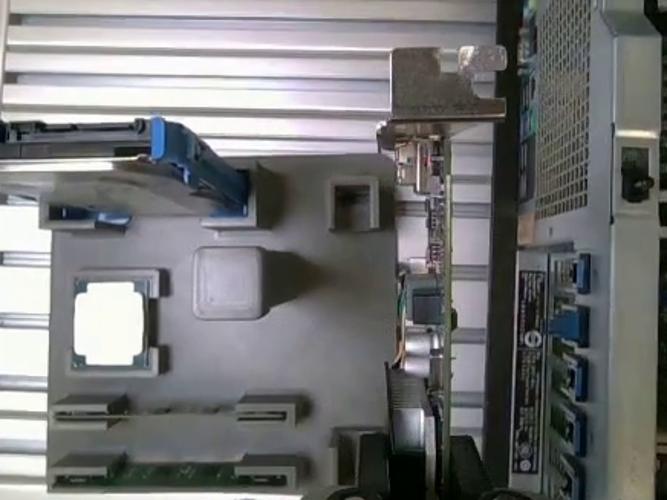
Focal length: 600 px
(1) Between the spot at pixel [629, 454] and the spot at pixel [390, 282], what's the distance in cm? Just the number.
Solution: 19.3
(2) depth check: the spot at pixel [259, 493] beyond the spot at pixel [611, 217]? Reply YES or NO.
Solution: YES.
(3) Camera distance of the spot at pixel [230, 208] in cm? Just the number.
Solution: 34.8
(4) Say the depth of the spot at pixel [505, 445]. (Unit: cm) Just the number.
Solution: 35.5
(5) Kindly provide the distance between the spot at pixel [211, 404] and the spot at pixel [259, 493]. (Unit: cm) Just the number.
Solution: 6.0
(6) What distance is the spot at pixel [390, 282] from the camera at in cm? Just the number.
Solution: 37.5
(7) Of the spot at pixel [211, 404] and the spot at pixel [629, 454], which sits deeper in the scene?
Solution: spot at pixel [211, 404]
